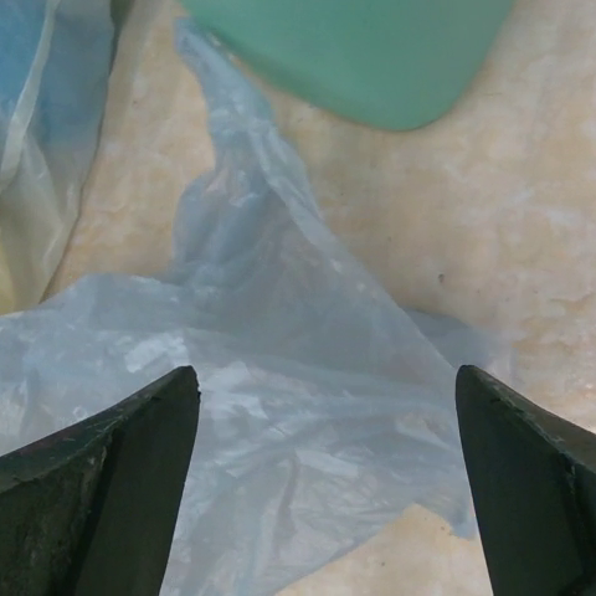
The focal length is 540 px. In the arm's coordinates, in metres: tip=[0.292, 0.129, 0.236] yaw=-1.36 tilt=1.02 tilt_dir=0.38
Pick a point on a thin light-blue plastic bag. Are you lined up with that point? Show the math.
Thin light-blue plastic bag: pixel (327, 447)
Where the gripper would land if lowered straight down: (417, 372)
Gap right in the picture ≈ -0.053 m
Gap up in the picture ≈ -0.047 m
Picture right, in the arm's axes = (cos(yaw), sin(yaw)) = (cos(-1.36), sin(-1.36)) = (0.209, -0.978)
Picture up, in the arm's axes = (-sin(yaw), cos(yaw)) = (0.978, 0.209)
Move = gap right × picture right + gap up × picture up = -0.053 × (0.209, -0.978) + (-0.047) × (0.978, 0.209) = (-0.057, 0.042) m
Target = tip + move = (0.292, 0.129) + (-0.057, 0.042) = (0.235, 0.171) m
Length of the move = √((-0.057)² + 0.042²) = 0.071 m
Lined up (within 0.02 m)? 0.071 ≥ 0.02, so no
